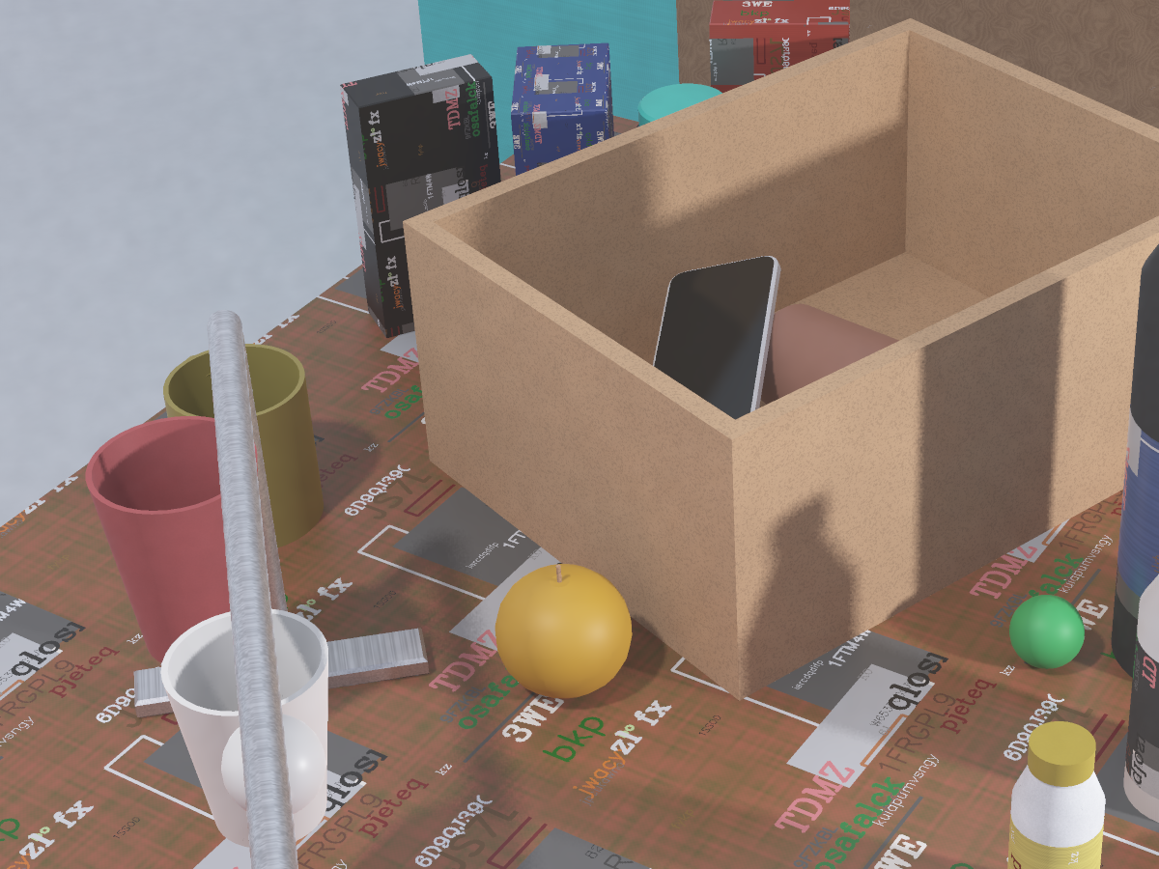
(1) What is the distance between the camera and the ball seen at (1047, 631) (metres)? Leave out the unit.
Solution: 1.30
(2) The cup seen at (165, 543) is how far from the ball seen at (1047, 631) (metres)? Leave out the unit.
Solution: 0.47
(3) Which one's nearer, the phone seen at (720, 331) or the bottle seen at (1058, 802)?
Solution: bottle
